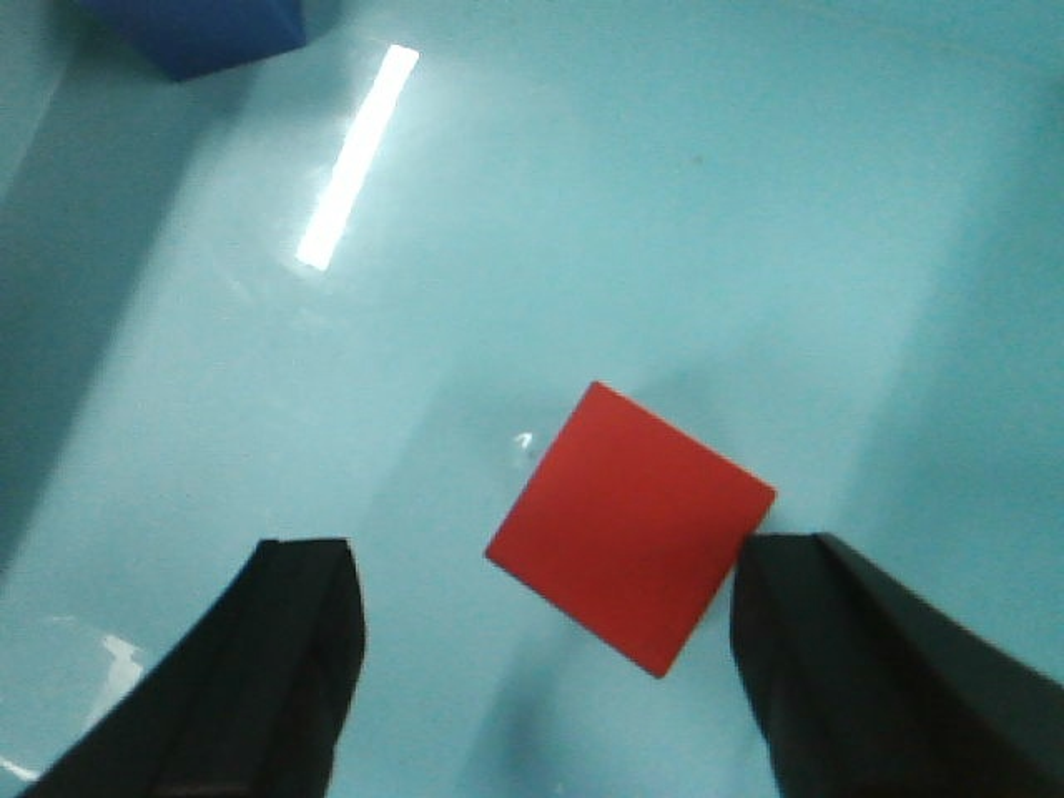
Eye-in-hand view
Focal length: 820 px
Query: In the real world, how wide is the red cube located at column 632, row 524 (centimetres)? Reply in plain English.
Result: Around 3.5 centimeters, I'd say.
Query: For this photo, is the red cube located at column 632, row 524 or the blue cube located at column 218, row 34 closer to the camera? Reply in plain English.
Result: Going with the red cube.
